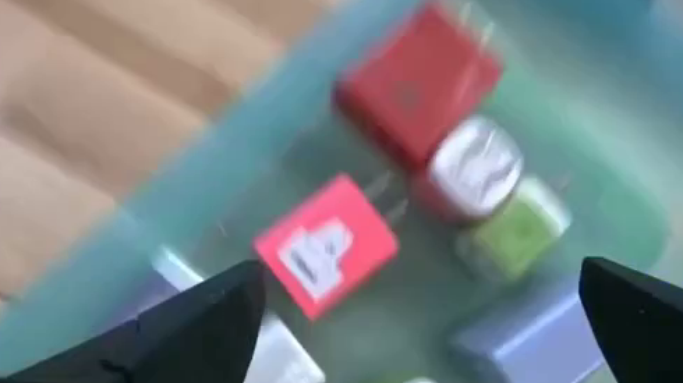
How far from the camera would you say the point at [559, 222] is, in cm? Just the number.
15.5
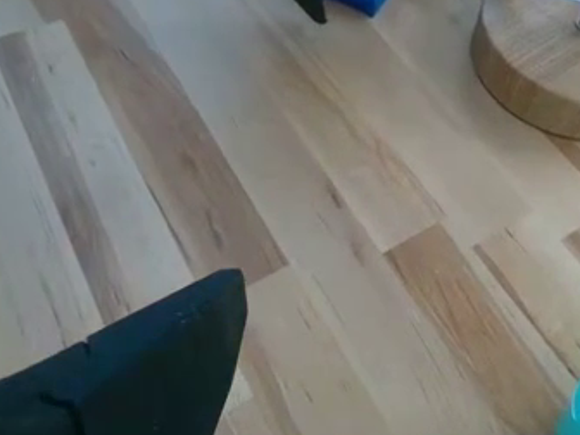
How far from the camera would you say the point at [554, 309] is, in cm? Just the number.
26.8
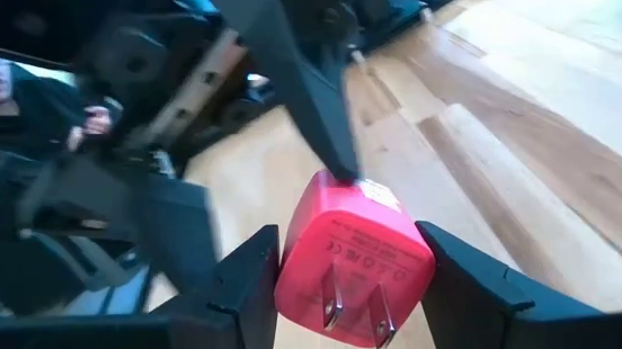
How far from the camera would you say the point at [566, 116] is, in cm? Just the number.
26.0
